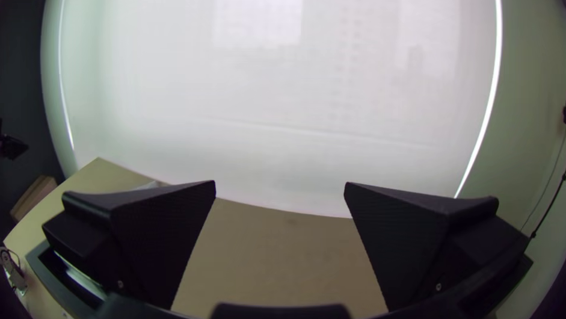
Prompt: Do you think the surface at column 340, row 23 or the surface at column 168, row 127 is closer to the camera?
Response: surface at column 340, row 23

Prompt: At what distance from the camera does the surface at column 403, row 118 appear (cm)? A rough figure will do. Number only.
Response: 44

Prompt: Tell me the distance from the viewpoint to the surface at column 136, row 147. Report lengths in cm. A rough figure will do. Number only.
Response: 61

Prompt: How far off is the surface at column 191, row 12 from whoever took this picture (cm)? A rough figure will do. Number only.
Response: 38

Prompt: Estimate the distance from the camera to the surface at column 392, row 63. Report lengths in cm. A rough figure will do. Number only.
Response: 39

